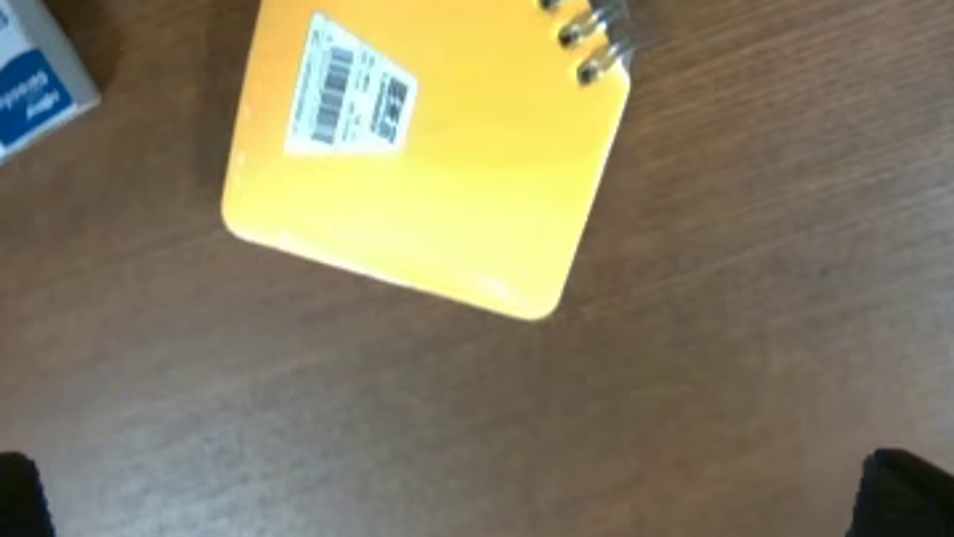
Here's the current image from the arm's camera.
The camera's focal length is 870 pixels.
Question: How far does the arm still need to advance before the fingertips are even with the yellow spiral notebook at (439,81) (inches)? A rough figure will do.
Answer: 4 inches.

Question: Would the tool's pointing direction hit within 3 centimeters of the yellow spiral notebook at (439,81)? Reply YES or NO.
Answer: YES.

